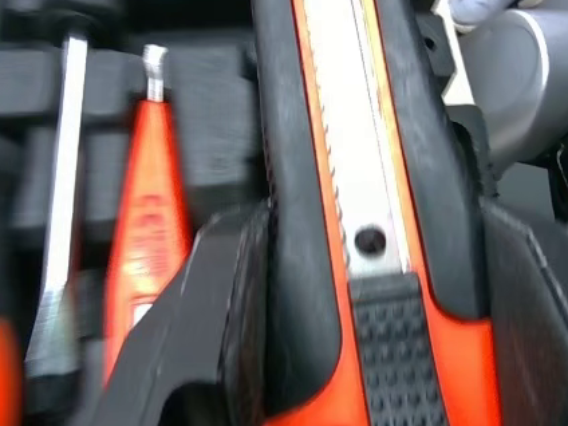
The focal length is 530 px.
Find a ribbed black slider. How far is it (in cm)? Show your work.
Location: (390, 370)
Endpoints: (364, 389), (437, 377)
Apparent size = sqrt((437 - 364)**2 + (389 - 377)**2) = 74 px
True size ~ 1.1 cm
Depth = focal length * true size / apparent size = 530 * 1.1 / 74 = 7.9 cm
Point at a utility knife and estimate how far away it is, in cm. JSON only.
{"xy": [357, 181], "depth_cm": 9.8}
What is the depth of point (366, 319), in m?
0.086
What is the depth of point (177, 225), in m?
0.107
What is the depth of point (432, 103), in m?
0.102
